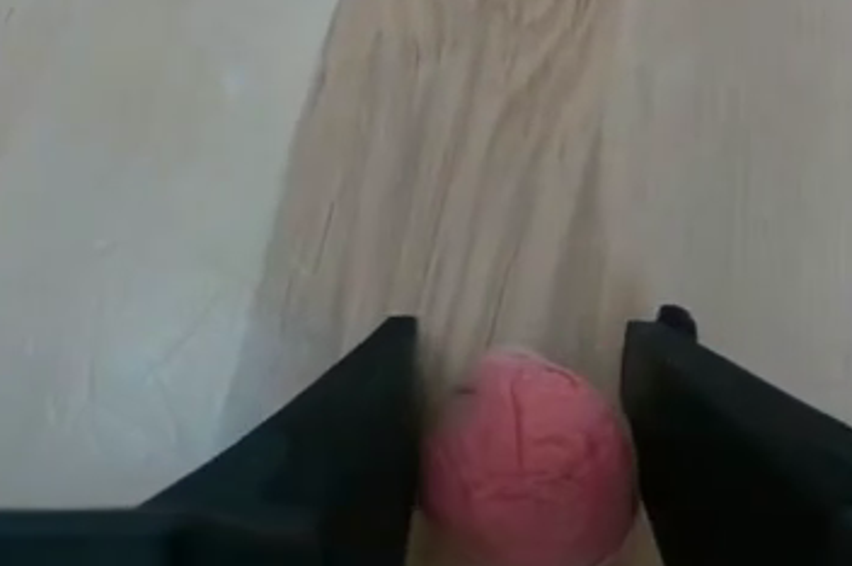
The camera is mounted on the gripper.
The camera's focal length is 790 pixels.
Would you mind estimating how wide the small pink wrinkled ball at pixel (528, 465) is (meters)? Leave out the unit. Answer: 0.026
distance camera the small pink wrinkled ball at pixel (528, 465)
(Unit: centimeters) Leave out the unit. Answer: 8.9
